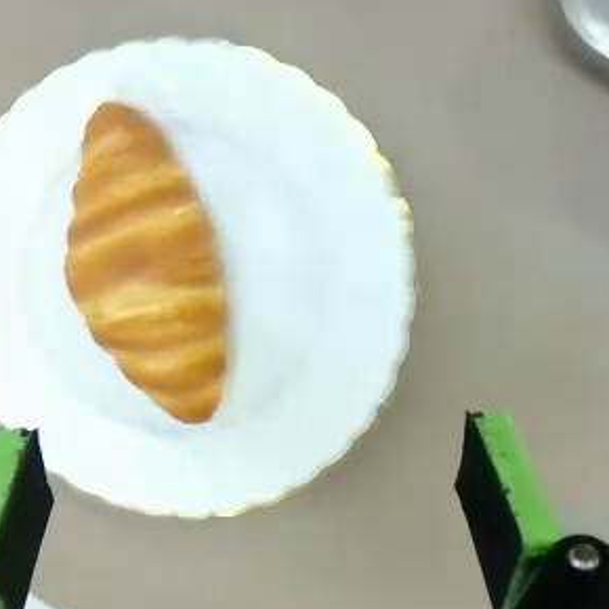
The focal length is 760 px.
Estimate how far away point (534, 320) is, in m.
0.32
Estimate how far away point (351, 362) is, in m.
0.33
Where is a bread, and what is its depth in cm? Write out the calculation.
Position in the image: (143, 257)
Opposite edges: (120, 105), (163, 411)
Size in pixels = √((163 - 120)² + (411 - 105)²) = 309 px
True size ≈ 13.6 cm
Depth = focal length × true size / size in pixels = 760 × 13.6 / 309 = 33.4 cm
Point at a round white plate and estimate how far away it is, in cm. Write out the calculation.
Position in the image: (292, 181)
Opposite edges: (180, 40), (180, 515)
Size in pixels = 515 - 40 = 475 px
True size ≈ 22.2 cm
Depth = focal length × true size / size in pixels = 760 × 22.2 / 475 = 35.5 cm
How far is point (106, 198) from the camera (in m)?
0.32
